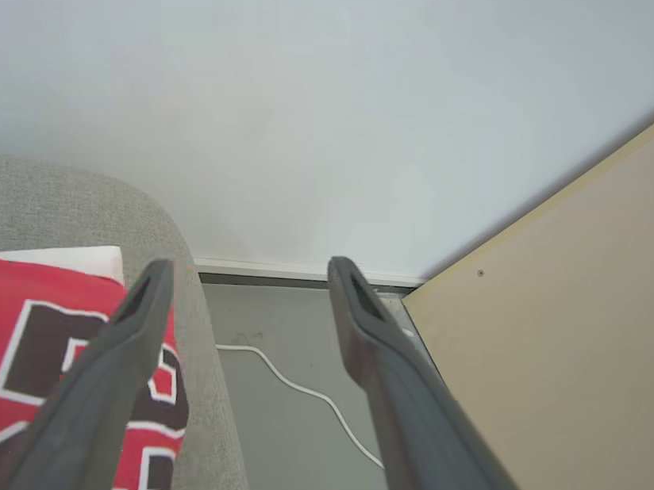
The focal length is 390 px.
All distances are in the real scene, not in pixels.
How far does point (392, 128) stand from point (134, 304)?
19.81 inches

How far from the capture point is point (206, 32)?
1.202ft

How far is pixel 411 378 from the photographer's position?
75 millimetres

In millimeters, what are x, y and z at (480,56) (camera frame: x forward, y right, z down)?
(505, 181, -225)

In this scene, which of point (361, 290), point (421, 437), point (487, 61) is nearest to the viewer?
point (421, 437)

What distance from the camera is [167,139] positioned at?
431mm

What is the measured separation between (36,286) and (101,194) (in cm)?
15.8

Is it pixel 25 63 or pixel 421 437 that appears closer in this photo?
pixel 421 437

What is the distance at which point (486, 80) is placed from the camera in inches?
21.04

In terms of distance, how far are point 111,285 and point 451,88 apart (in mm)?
477

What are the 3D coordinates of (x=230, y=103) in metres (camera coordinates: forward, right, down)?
(0.430, -0.108, -0.159)

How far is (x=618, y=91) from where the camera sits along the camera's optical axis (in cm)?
62.1

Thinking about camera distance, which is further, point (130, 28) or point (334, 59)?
point (334, 59)

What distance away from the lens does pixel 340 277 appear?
0.10 meters

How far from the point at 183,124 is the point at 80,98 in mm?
107

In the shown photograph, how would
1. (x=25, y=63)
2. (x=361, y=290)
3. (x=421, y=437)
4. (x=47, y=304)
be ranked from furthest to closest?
(x=25, y=63)
(x=47, y=304)
(x=361, y=290)
(x=421, y=437)

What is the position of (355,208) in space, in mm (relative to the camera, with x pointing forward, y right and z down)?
(638, 44, -57)

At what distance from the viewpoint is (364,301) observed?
96mm

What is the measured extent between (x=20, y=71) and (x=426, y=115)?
465 millimetres

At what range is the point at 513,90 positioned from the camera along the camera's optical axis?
561 millimetres

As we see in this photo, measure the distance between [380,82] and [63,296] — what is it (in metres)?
0.42

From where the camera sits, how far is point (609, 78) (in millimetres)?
598
